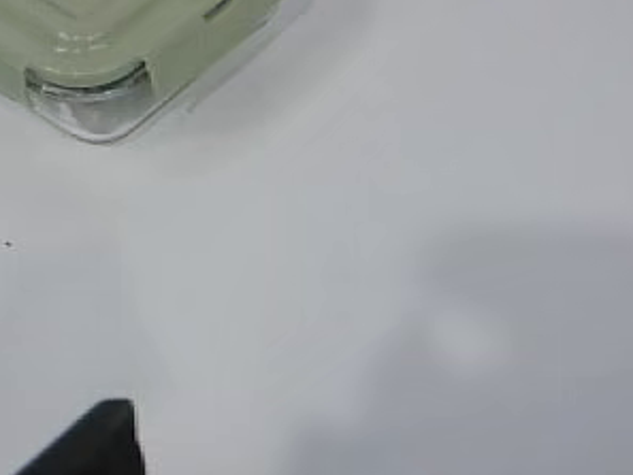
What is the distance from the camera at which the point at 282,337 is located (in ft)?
1.263

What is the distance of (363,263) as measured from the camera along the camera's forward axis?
40.5 centimetres

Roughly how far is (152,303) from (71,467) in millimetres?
293

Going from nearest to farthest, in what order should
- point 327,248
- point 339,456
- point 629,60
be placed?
point 339,456
point 327,248
point 629,60

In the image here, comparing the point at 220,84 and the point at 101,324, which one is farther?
the point at 220,84

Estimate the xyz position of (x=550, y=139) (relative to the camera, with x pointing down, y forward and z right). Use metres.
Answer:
(-0.042, 0.443, 0.101)

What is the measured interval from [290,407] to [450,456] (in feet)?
0.192

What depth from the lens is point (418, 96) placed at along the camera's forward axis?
1.495 feet

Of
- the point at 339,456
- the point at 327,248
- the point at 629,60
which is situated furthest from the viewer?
the point at 629,60

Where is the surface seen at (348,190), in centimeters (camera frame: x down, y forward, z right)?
(-1.9, 42.5, 1.3)

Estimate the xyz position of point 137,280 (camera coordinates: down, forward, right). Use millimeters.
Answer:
(16, 399, -67)

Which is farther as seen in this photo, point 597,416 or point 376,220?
point 376,220

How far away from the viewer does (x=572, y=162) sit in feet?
1.429

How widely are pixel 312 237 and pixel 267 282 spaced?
0.088 ft

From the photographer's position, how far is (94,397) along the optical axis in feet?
1.217

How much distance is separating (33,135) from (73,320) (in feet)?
0.301

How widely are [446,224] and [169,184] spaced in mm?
112

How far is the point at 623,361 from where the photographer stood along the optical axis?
0.380m

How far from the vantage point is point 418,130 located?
0.444m

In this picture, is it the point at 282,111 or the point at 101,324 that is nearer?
the point at 101,324

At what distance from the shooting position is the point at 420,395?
372 mm

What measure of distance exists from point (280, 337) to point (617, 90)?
195mm

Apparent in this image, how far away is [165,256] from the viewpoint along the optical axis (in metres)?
0.405
